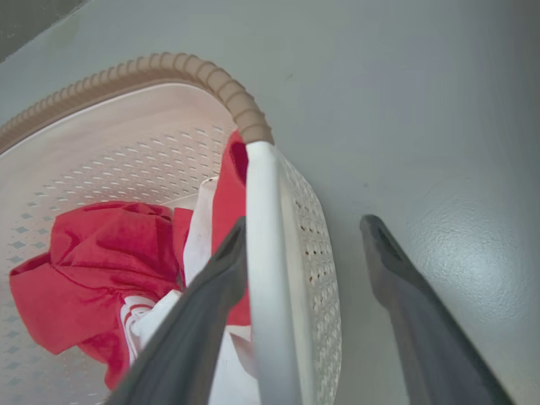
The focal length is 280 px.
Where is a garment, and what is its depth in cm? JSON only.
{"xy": [109, 266], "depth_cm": 19.3}
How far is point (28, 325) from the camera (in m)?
0.200
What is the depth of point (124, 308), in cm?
18.9
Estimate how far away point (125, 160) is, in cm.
19.1
